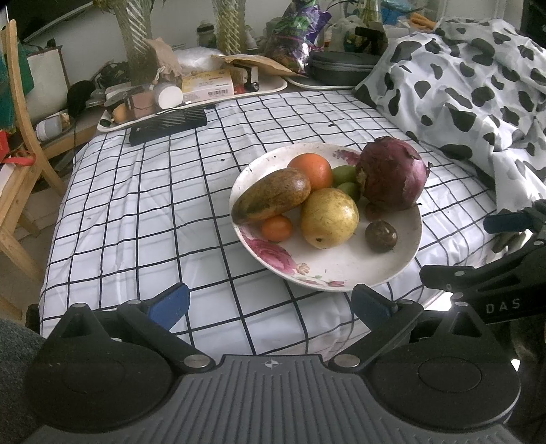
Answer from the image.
**From where the camera stands, is the point at (61, 138) or the dark red dragon fruit at (391, 172) closer?**
The dark red dragon fruit at (391, 172).

**is the camera less than 0.1 m away from the small dark brown fruit at (381, 236)
Reply YES or NO.**
NO.

**Report the depth value at the yellow pear-like fruit at (329, 218).**
0.208 m.

**nearer the camera? the small tangerine at (276, 228) or the point at (332, 400)**
The point at (332, 400).

